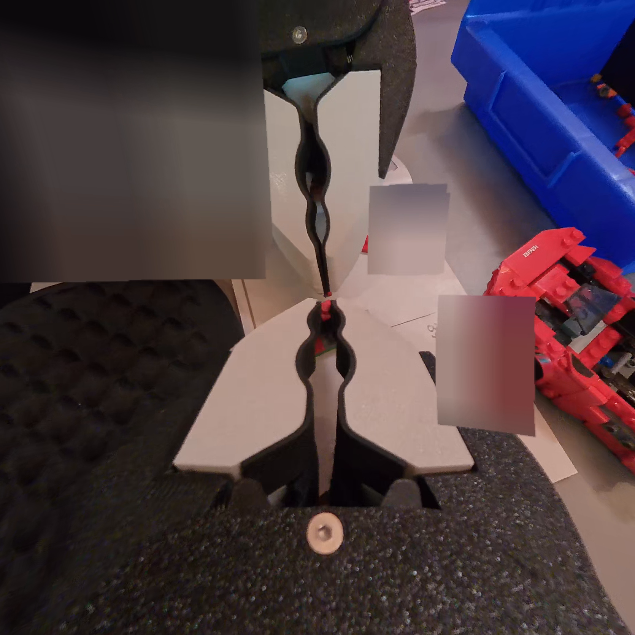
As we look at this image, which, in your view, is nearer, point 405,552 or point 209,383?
point 405,552

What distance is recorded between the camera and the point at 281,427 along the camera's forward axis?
71 mm

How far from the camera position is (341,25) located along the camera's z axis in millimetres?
120

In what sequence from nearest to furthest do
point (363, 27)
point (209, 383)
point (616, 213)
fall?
1. point (209, 383)
2. point (363, 27)
3. point (616, 213)

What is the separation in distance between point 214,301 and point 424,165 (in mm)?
180

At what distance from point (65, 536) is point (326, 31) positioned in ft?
0.693

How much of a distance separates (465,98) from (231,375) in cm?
29.2

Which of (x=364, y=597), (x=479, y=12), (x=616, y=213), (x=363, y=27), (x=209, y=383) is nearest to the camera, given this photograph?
(x=364, y=597)

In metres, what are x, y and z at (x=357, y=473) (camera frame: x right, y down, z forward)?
(0.010, 0.038, 0.073)

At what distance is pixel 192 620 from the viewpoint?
4.1cm

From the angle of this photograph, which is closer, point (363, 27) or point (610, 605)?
point (610, 605)

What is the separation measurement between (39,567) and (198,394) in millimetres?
96

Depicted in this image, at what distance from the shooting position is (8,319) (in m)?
0.153

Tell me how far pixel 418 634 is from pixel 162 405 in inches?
4.82

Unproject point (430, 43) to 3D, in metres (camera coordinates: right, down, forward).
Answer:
(0.110, -0.265, 0.298)

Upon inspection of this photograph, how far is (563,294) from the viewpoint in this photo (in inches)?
5.52

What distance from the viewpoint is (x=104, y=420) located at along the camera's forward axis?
0.130 meters

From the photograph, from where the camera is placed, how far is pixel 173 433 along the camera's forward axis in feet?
0.234

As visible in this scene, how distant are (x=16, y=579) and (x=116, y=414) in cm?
5.7

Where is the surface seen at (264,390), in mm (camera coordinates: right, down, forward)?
(-14, 20, 82)

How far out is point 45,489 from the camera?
0.119 metres

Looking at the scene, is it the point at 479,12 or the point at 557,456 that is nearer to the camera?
the point at 557,456

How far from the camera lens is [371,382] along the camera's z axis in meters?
0.083
